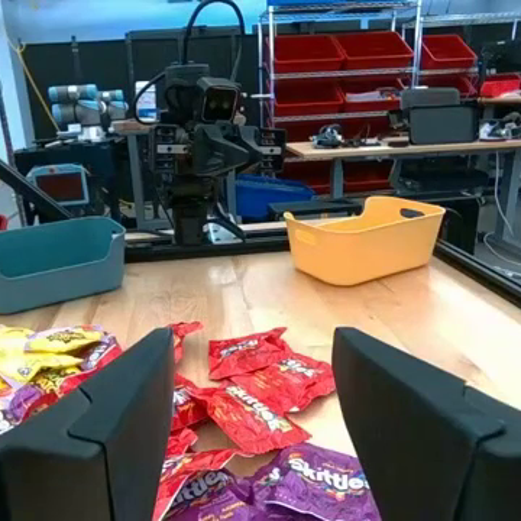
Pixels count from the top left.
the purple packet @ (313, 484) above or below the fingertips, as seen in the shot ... Below
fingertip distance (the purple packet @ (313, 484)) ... 22 cm
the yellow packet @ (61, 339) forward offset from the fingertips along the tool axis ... 32 cm
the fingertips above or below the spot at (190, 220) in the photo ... Below
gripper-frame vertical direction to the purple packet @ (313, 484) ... Down
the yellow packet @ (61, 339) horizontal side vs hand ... Left
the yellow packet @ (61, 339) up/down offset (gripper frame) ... 18 cm down
